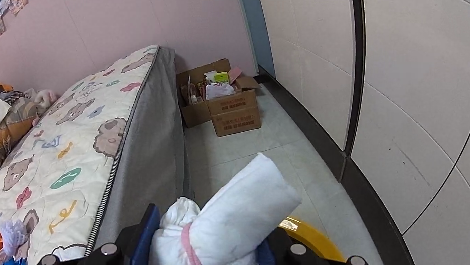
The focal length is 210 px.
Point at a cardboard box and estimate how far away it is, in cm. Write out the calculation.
Pixel: (235, 121)
Opposite edges: (214, 126), (259, 116)
Apparent size = sqrt((259 - 214)**2 + (126 - 116)**2) = 46 px
Real size ~ 28.1 cm
Depth = focal length * real size / apparent size = 210 * 28.1 / 46 = 128.3 cm
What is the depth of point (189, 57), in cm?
150.3
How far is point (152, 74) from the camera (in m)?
0.911
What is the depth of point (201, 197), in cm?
101.8
